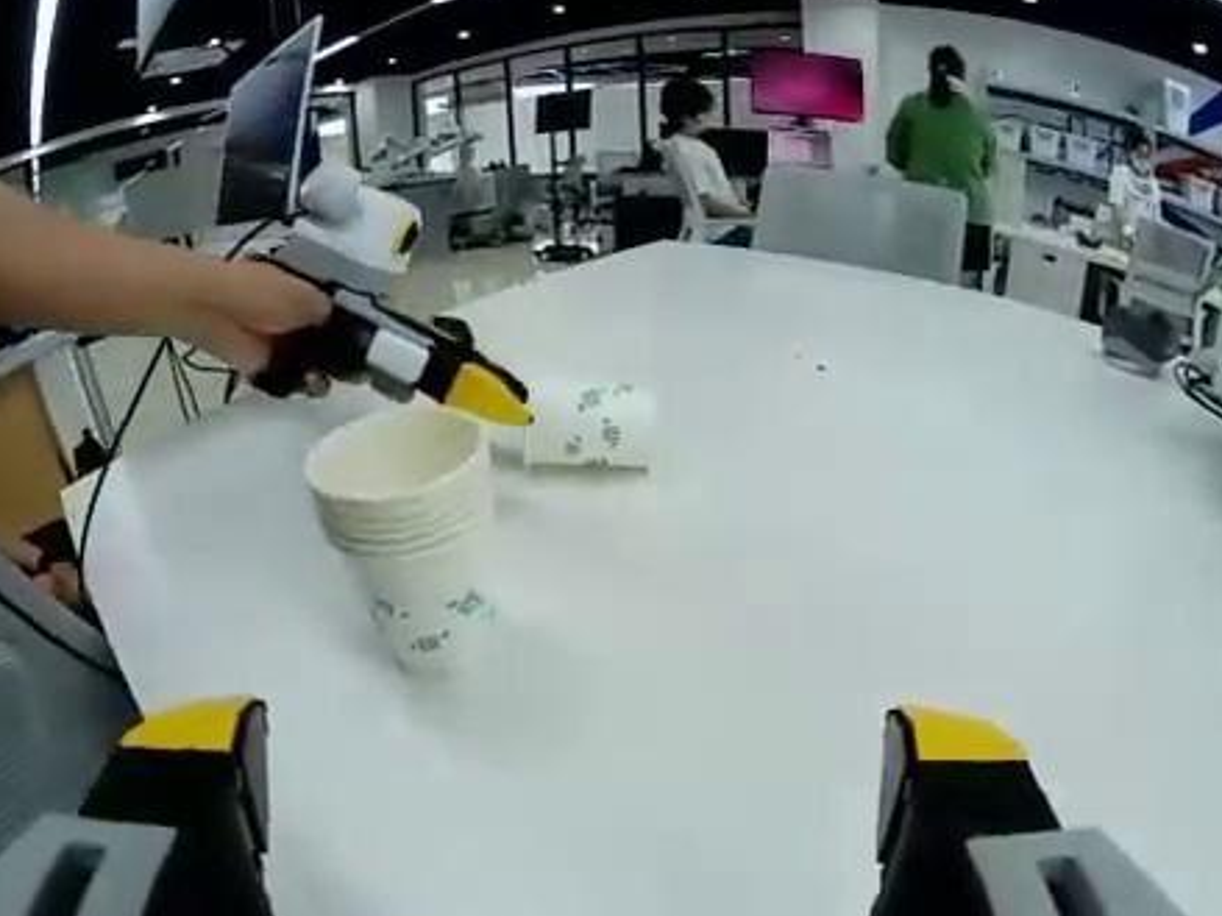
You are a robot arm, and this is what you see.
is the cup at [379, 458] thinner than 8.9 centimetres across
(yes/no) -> Yes.
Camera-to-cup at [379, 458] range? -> 24.7 centimetres.
